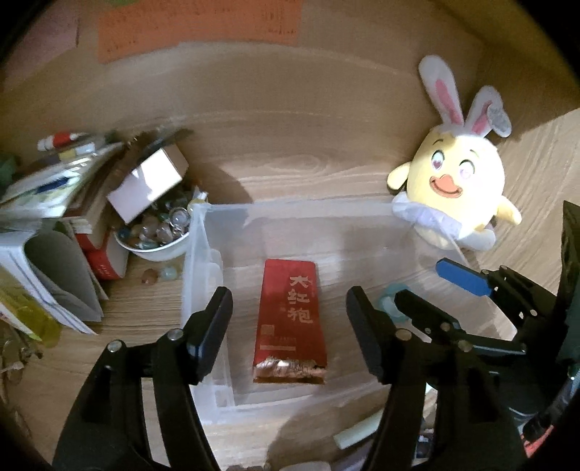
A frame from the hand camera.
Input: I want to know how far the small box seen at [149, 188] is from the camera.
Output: I'd say 16.2cm.
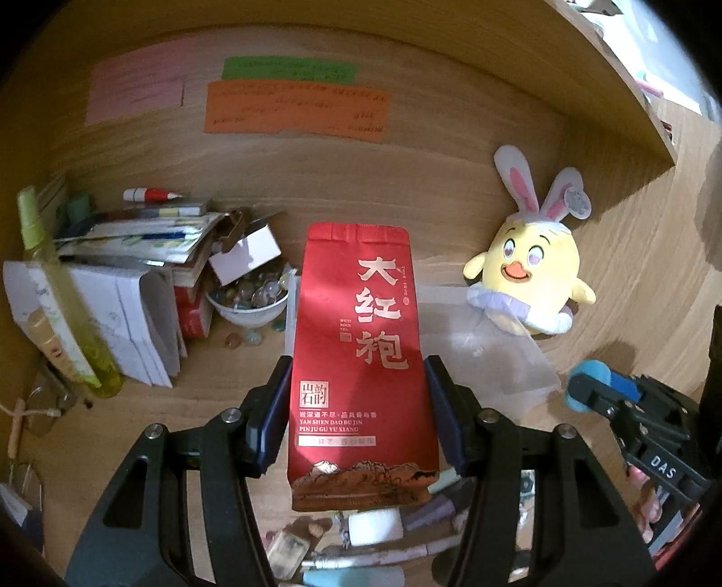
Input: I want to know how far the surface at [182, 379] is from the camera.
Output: I'd say 23.5cm.
